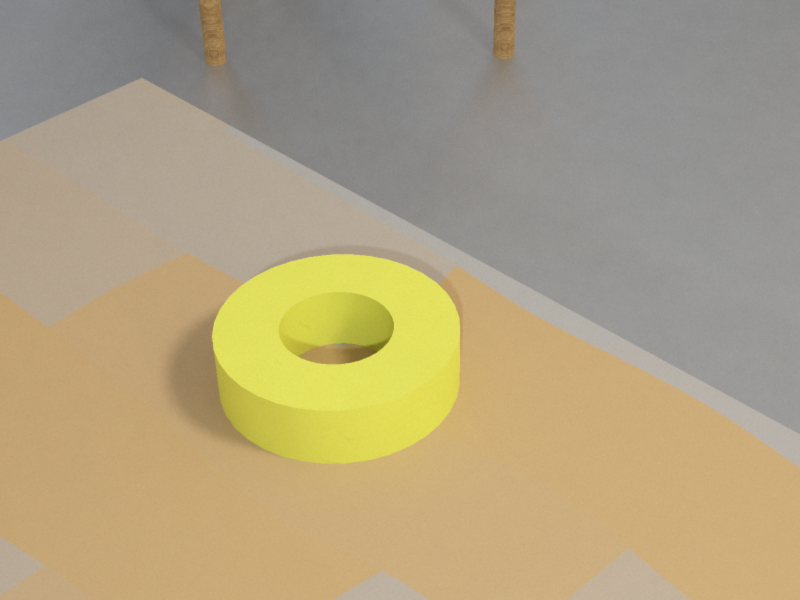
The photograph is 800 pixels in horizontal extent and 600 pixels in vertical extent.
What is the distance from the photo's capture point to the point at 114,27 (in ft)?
6.319

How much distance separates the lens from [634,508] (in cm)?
35.6

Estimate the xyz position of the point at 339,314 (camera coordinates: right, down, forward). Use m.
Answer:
(-0.018, 0.004, 0.404)

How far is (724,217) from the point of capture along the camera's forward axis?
153.6 centimetres

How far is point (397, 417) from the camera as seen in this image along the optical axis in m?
0.367

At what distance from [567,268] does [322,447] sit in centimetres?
112.0

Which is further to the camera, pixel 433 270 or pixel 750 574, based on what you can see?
pixel 433 270

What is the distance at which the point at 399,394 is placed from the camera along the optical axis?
363 millimetres

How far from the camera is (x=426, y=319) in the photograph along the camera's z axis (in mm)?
388

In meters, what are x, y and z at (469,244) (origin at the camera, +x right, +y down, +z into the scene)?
(0.075, -0.060, 1.505)

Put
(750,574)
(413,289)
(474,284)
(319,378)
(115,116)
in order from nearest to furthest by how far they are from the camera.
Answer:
(750,574), (319,378), (413,289), (474,284), (115,116)

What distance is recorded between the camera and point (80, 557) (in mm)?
346

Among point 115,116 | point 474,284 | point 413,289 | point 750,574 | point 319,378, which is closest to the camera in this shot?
point 750,574

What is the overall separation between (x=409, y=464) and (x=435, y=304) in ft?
0.160

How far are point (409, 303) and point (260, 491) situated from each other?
70 millimetres

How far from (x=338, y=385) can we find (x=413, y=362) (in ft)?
0.071

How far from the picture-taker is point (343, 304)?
401 mm

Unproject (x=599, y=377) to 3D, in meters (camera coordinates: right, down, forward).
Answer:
(0.057, 0.022, 0.396)

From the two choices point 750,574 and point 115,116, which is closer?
point 750,574

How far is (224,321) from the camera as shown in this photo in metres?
0.389

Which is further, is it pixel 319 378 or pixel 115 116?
pixel 115 116

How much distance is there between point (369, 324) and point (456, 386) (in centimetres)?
3.3

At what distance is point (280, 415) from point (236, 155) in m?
0.156
